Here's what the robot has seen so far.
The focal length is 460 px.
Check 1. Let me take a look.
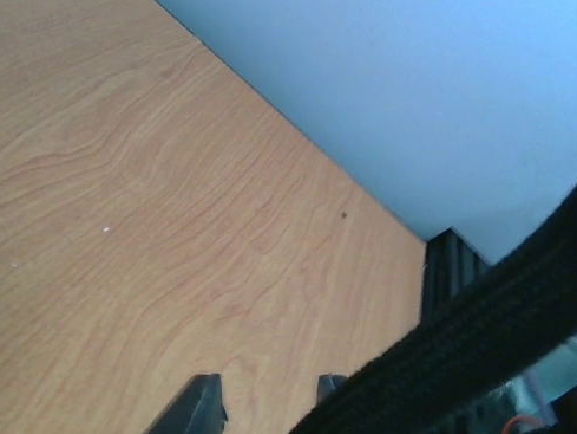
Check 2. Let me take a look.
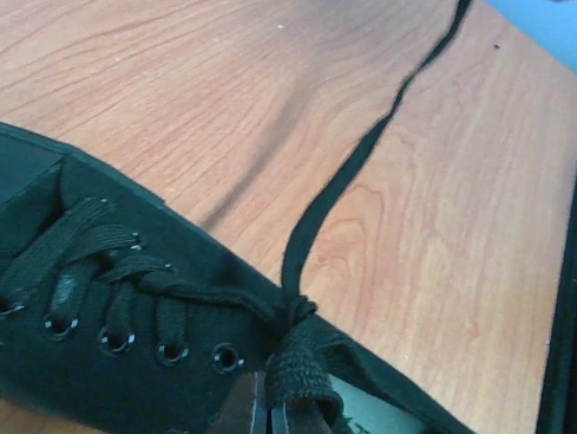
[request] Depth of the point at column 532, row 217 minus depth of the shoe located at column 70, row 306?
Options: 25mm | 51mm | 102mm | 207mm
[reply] 207mm
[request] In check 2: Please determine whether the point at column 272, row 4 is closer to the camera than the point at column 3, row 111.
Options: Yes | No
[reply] No
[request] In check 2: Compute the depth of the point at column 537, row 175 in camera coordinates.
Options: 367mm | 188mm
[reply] 367mm
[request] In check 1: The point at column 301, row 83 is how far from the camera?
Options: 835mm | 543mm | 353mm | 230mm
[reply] 543mm
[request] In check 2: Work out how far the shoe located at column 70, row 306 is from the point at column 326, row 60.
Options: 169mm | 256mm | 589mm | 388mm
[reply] 256mm
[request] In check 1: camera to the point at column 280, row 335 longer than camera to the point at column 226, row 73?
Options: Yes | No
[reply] No
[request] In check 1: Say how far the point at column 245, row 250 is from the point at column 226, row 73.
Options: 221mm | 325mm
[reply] 221mm
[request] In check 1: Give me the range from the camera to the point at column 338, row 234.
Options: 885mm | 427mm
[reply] 427mm
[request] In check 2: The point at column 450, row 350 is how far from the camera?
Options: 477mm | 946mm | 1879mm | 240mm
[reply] 240mm
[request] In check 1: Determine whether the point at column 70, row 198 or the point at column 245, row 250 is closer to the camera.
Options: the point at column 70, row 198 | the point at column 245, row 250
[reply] the point at column 70, row 198
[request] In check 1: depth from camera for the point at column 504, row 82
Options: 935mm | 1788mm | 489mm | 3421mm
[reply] 489mm
